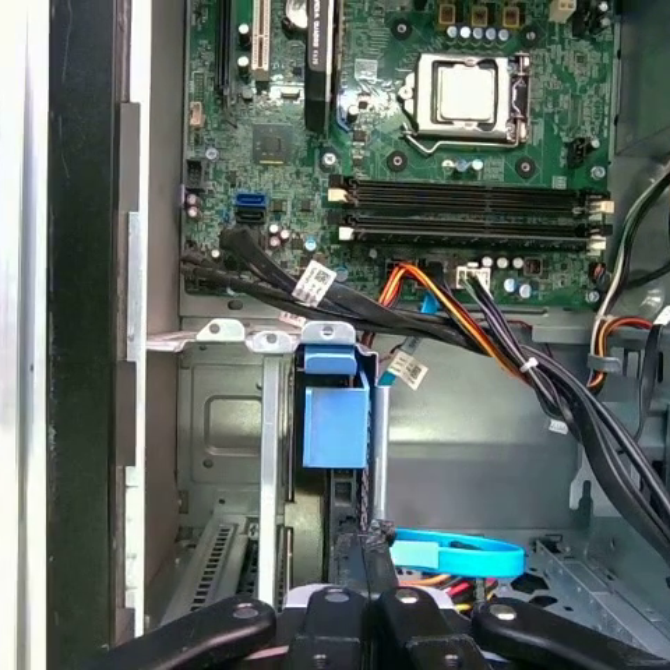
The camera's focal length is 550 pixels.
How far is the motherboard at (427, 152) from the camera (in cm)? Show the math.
Real size ≈ 24.7 cm
Edges: (184, 150), (608, 155)
Size in the image = √((608 − 184)² + (155 − 150)²) = 424 px
Depth = focal length × real size ÷ size in the image = 550 × 24.7 ÷ 424 = 32.0 cm
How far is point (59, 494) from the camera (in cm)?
16.0
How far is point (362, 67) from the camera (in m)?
0.31
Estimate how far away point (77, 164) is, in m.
0.16
